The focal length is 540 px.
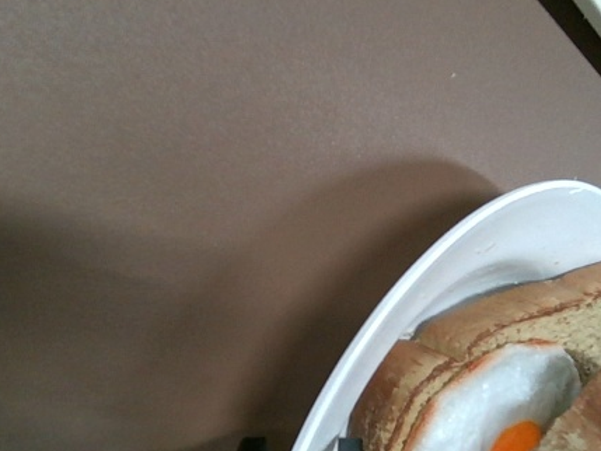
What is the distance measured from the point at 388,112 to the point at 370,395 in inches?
3.45

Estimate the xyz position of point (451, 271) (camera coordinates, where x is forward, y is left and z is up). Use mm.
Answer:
(166, -47, -14)

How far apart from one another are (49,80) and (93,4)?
0.056ft

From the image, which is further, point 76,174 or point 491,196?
point 491,196

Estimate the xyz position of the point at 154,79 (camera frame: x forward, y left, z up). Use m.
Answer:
(0.122, 0.031, 0.031)

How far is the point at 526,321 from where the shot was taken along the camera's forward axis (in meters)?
0.18

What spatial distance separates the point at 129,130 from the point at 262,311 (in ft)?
0.20

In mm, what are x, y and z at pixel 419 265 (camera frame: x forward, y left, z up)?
(133, -30, -10)

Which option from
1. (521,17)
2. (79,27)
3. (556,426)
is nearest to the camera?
(79,27)

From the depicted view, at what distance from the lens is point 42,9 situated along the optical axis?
4.23 inches

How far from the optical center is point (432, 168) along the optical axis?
182 millimetres

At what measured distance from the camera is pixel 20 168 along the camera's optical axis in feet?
0.36

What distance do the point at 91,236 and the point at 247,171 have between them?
0.04 meters

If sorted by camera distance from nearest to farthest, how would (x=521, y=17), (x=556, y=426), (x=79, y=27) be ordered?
(x=79, y=27), (x=556, y=426), (x=521, y=17)

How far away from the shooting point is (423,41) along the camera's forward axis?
0.17m

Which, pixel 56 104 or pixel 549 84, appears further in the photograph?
pixel 549 84

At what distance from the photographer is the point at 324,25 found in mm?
145

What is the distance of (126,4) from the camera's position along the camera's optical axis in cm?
11.6

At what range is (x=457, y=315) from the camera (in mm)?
183

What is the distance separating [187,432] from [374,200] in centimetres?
8.7

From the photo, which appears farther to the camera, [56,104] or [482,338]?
[482,338]

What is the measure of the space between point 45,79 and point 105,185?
0.02 m

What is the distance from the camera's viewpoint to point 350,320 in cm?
17.4
